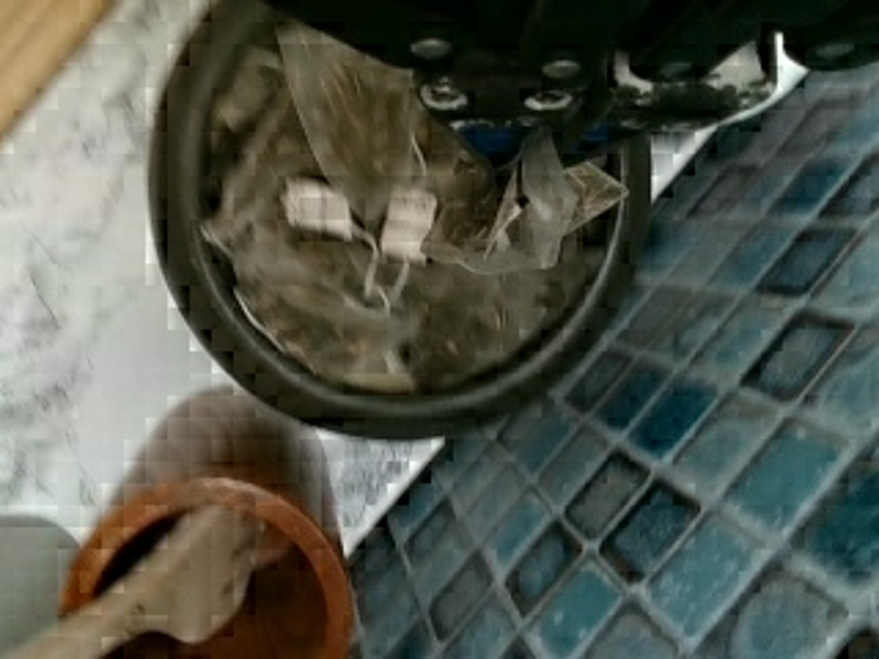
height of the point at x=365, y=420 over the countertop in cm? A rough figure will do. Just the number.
14
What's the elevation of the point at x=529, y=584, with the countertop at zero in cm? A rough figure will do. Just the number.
12
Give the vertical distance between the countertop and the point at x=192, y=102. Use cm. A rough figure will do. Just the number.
14
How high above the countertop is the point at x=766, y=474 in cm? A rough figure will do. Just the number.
19
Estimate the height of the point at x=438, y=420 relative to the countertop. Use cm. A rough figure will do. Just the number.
14
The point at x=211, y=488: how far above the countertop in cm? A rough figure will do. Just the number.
14
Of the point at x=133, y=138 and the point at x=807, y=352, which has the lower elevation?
point at x=133, y=138
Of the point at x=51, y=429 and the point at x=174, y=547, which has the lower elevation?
point at x=51, y=429
